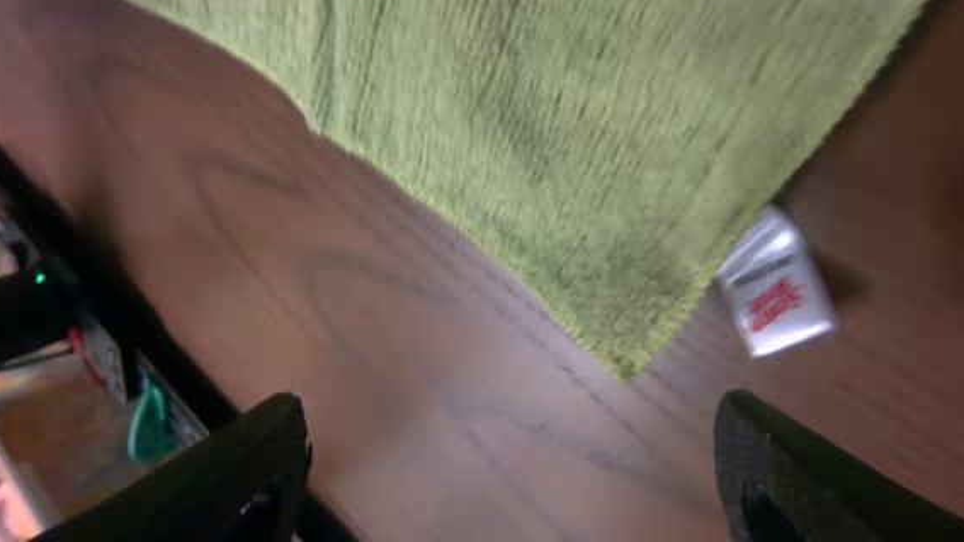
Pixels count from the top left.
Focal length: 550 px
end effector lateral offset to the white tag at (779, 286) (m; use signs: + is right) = 0.065
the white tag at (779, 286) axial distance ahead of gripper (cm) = 4.1
